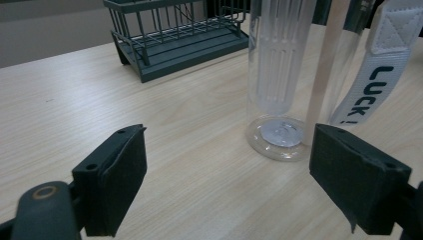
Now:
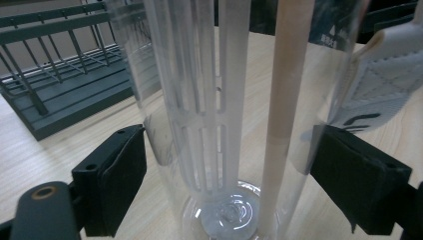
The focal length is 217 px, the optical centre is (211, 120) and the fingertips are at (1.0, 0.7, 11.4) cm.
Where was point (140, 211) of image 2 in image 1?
[220, 124]
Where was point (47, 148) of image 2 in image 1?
[148, 88]
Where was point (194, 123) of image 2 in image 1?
[278, 47]
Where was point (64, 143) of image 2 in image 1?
[161, 85]
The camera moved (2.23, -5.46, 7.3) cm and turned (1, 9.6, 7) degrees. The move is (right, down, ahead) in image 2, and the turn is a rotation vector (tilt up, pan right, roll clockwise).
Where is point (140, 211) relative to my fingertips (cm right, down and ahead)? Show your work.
Match in image 1: (220, 124)
Lens distortion: small
Corrected for the turn = (220, 124) rotated by (-1, -9.6, -7) degrees = (184, 129)
Shift in y = 129 - 211 = -82 px
Pixels from centre = 129 - 120 = 9 px
Depth = (focal length × move down - pixels from centre × move ahead) / shift = (217 × (-5.46) - 9 × 7.3) / (-82) = (-1184.82 - 65.7) / (-82) = -1250.52 / (-82) = 15.3 cm
Right of the camera = (x - centre x) × depth / focal length = (140 - 211) × 15.3 / 217 = -5.0 cm
Down from the camera = (y - centre y) × depth / focal length = (211 - 120) × 15.3 / 217 = 6.4 cm
Offset = (right, down, depth) - fingertips = (-5.0, 6.4, 15.3) - (1.0, 0.7, 11.4) = (-6.0, 5.7, 3.9) cm
If I closed now, would that point be between the fingertips? no
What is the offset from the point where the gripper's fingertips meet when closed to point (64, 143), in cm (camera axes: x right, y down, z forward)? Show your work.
Match in image 1: (161, 85)
Lens distortion: small
Corrected for the turn = (161, 85) rotated by (-1, -9.6, -7) degrees = (117, 96)
Shift in x = 117 - 64 = 53 px
Pixels from centre = 117 - 211 = -94 px
Depth = (focal length × move right - pixels from centre × move ahead) / shift = (217 × 2.23 - (-94) × 7.3) / 53 = (483.91 - (-686.2)) / 53 = 1170.11 / 53 = 22.1 cm
Right of the camera = (x - centre x) × depth / focal length = (64 - 211) × 22.1 / 217 = -15.0 cm
Down from the camera = (y - centre y) × depth / focal length = (143 - 120) × 22.1 / 217 = 2.3 cm
Offset = (right, down, depth) - fingertips = (-15.0, 2.3, 22.1) - (1.0, 0.7, 11.4) = (-16.0, 1.6, 10.7) cm
If I closed now, would that point be between the fingertips? no
